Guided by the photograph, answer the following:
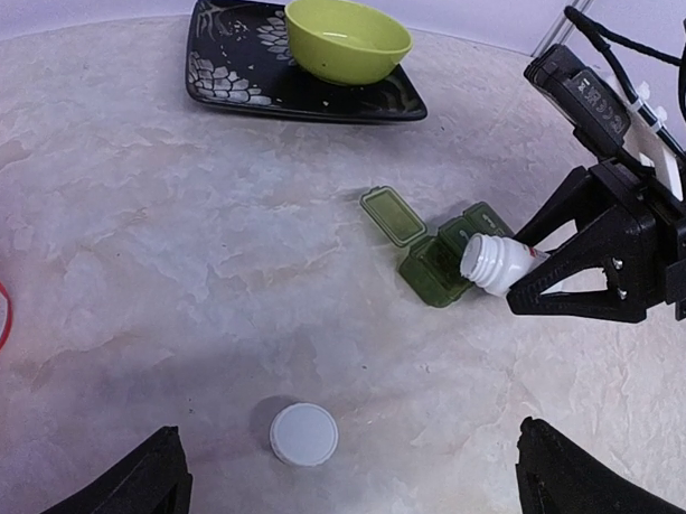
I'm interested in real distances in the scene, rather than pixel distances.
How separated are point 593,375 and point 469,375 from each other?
4.69 inches

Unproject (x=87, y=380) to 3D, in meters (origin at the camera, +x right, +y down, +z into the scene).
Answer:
(-0.120, 0.058, 0.153)

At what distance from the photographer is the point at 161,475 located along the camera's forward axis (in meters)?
0.081

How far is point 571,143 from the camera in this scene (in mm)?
449

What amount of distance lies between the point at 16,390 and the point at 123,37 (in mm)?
321

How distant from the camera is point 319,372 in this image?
0.193 metres

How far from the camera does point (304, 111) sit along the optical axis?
0.862 feet

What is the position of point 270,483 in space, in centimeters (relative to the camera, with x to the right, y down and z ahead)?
(-3.3, 10.1, 15.6)

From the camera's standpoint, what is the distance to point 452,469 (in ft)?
0.598

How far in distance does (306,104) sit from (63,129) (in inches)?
7.31

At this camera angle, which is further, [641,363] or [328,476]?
[641,363]

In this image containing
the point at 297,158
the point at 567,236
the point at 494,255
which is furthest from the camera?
the point at 567,236

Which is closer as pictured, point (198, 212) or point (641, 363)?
point (198, 212)

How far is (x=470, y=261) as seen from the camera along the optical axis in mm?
206

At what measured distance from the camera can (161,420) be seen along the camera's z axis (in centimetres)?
15.6

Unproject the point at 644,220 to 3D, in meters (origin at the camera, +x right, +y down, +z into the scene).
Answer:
(0.139, -0.017, 0.145)

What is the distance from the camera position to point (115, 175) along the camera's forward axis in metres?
0.217

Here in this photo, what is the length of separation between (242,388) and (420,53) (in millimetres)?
434

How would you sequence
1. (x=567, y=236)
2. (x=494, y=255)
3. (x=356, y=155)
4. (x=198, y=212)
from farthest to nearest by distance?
1. (x=567, y=236)
2. (x=356, y=155)
3. (x=198, y=212)
4. (x=494, y=255)

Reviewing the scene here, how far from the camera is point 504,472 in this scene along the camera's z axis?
188 mm

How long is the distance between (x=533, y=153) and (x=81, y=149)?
42.2cm

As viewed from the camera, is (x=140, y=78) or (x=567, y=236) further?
(x=567, y=236)

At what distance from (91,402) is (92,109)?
0.691 ft
